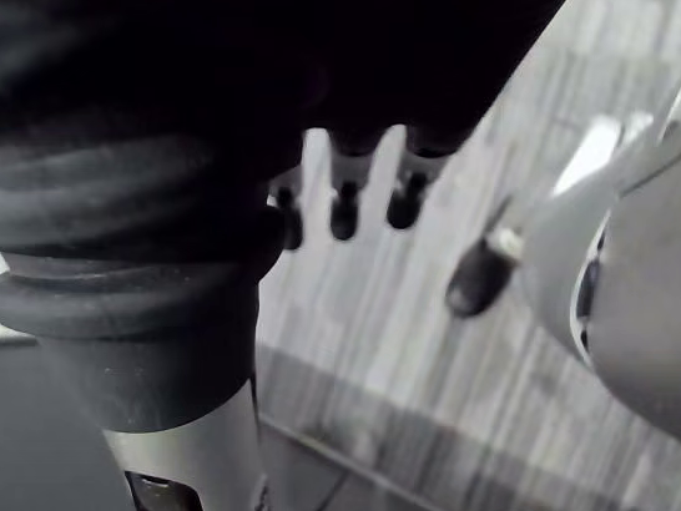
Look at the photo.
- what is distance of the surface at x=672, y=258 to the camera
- 129 millimetres
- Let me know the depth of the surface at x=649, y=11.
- 499 millimetres
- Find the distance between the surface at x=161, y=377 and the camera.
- 63 millimetres
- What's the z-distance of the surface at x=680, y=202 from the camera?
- 134 millimetres
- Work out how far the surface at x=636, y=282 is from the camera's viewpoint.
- 147 millimetres
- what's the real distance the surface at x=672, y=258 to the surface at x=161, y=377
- 157 millimetres
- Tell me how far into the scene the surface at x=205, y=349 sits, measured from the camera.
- 66 millimetres
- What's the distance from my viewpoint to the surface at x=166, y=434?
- 70 millimetres
